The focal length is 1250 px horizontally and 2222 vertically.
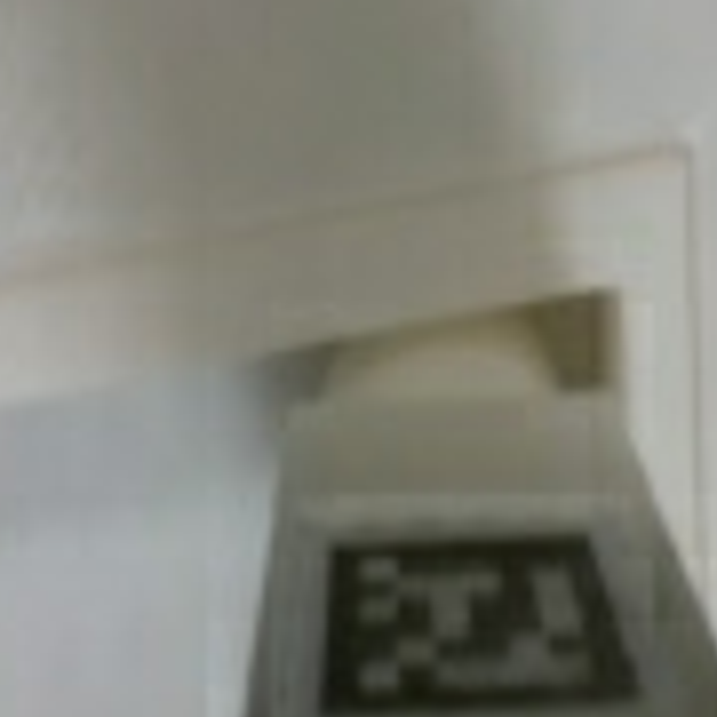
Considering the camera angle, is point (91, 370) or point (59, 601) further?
point (59, 601)

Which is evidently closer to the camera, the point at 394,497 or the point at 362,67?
the point at 394,497

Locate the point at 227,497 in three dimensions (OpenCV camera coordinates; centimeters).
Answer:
(-1.6, 0.9, 15.1)

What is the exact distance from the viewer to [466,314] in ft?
0.42

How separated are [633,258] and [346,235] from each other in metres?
0.03

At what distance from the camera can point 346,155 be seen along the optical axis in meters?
0.12

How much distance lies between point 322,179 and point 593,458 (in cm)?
3.4

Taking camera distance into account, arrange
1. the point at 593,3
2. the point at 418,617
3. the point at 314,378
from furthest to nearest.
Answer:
the point at 314,378 > the point at 593,3 > the point at 418,617

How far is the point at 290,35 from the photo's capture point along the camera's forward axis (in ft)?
0.39

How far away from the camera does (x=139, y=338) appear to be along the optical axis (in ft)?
0.41

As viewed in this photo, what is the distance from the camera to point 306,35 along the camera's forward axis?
11.9 centimetres

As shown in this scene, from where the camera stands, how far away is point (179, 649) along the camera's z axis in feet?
0.51

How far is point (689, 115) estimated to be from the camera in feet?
0.38

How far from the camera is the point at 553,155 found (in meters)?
0.12

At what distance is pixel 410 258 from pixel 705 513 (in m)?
0.03

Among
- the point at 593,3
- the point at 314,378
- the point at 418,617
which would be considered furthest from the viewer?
the point at 314,378

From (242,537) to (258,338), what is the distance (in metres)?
0.03

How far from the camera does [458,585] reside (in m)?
0.09

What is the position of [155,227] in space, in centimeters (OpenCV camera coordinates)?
(-2.0, -0.7, 12.2)

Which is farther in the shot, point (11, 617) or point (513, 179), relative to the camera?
point (11, 617)

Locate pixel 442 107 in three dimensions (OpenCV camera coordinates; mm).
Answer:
(8, -13, 119)
